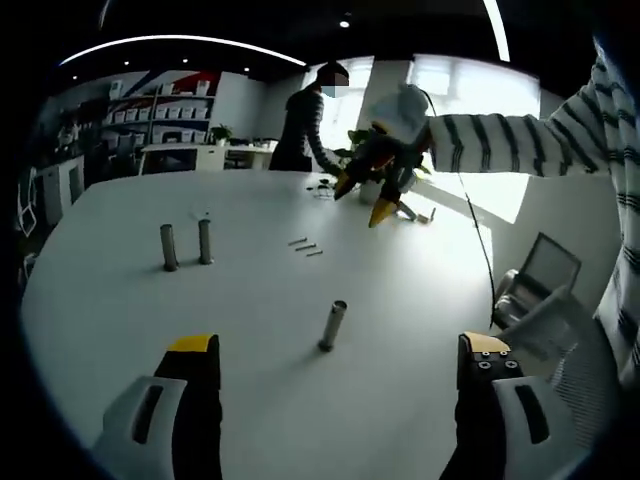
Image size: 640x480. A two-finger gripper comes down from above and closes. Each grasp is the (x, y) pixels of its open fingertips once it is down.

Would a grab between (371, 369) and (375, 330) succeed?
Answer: No

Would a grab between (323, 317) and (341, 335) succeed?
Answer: Yes

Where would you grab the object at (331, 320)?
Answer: [[315, 333], [348, 318]]

